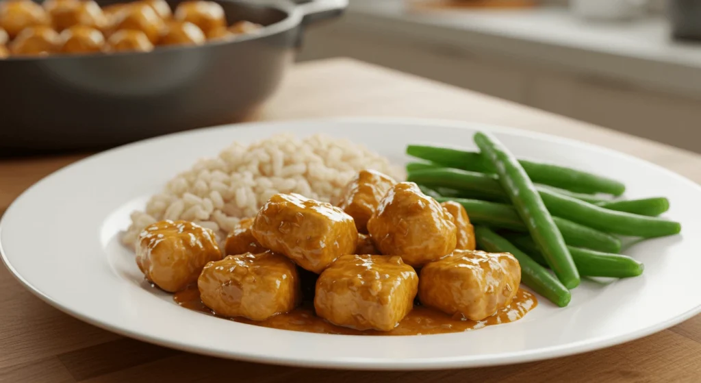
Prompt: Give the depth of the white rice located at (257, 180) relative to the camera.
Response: Around 50.3cm.

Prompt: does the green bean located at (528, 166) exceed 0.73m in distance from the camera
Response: No.

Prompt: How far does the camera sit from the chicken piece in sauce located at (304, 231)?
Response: Around 39.9cm.

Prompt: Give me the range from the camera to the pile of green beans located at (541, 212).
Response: Around 45.7cm.

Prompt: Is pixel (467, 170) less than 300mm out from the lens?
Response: No.

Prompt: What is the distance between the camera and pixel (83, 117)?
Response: Around 56.2cm.

